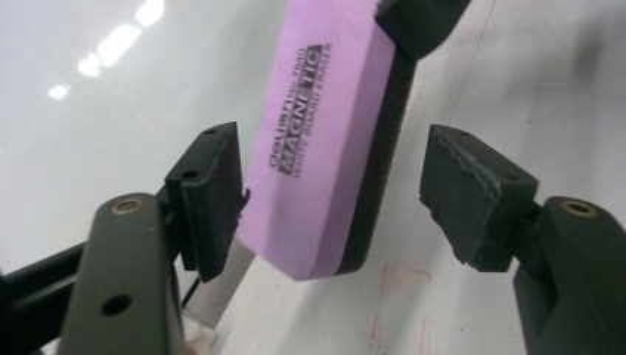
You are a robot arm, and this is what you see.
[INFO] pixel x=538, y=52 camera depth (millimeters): 231
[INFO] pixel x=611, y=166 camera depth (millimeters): 176
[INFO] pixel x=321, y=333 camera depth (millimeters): 165
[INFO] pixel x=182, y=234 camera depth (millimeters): 70
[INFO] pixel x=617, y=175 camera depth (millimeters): 173
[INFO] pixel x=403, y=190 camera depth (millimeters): 197
